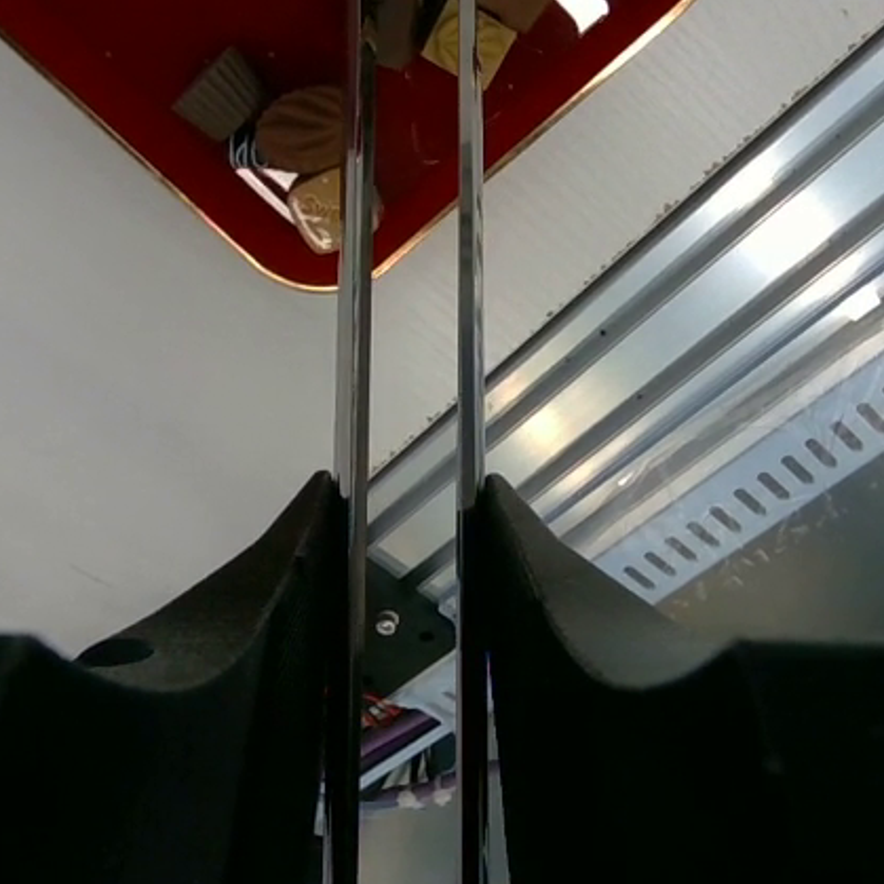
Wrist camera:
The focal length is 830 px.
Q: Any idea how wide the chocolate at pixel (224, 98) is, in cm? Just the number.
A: 2.2
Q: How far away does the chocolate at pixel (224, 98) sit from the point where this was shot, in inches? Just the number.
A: 9.1
